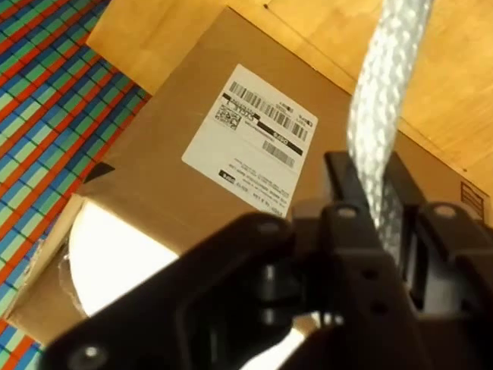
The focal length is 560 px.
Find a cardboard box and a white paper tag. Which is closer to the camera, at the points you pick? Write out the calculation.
Cardboard box: pixel (167, 199), depth ≈ 42.6 cm
White paper tag: pixel (246, 152), depth ≈ 49.7 cm
Depths: 42.6 < 49.7
Closer: cardboard box
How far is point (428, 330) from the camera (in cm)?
9.3
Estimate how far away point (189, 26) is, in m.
0.664
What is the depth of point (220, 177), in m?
0.464
